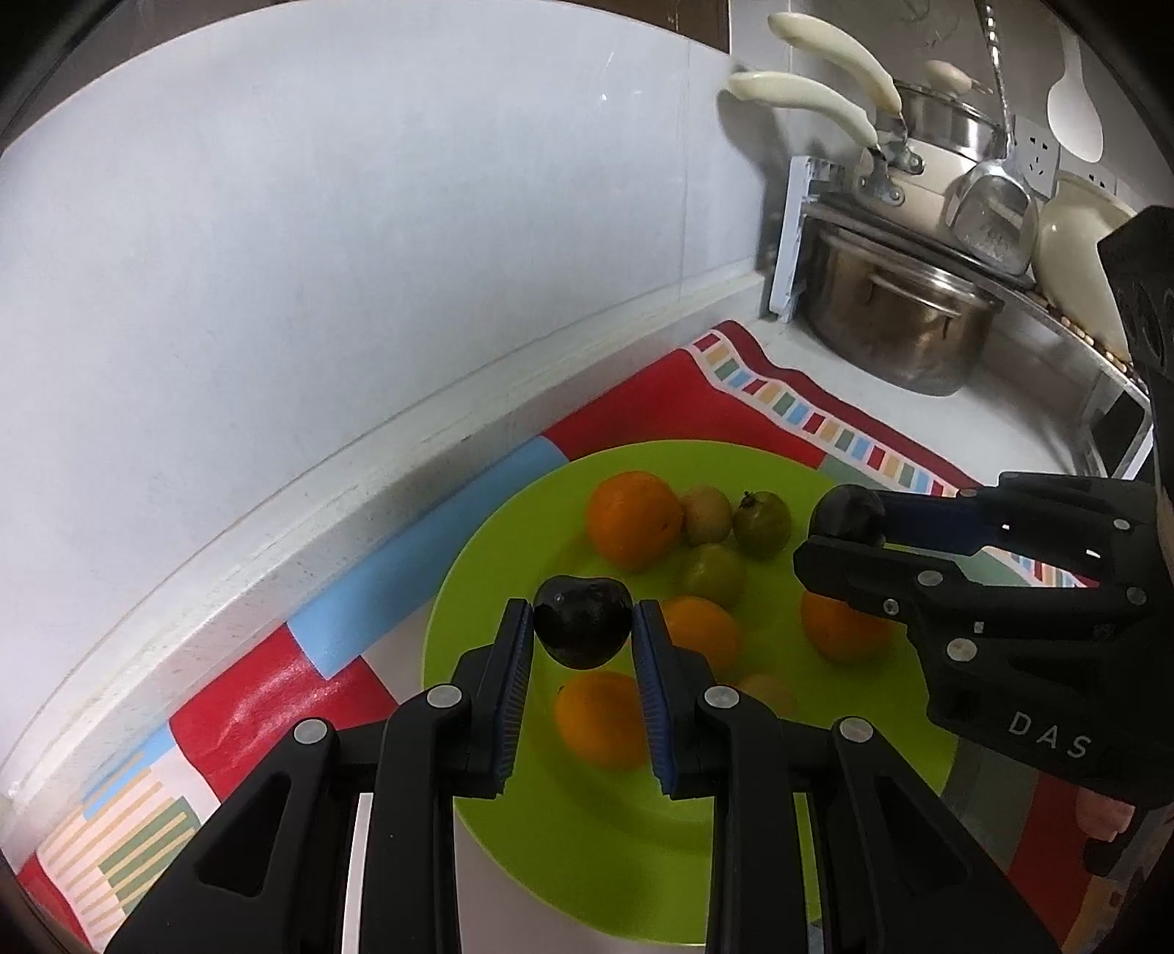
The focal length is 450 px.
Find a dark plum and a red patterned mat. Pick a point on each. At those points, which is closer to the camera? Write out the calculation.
Dark plum: at (582, 621), depth ≈ 11.3 cm
Red patterned mat: at (646, 412), depth ≈ 25.7 cm
Comparison: 11.3 < 25.7
Answer: dark plum
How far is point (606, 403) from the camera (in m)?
0.253
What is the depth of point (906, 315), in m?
0.265
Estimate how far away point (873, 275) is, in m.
0.264
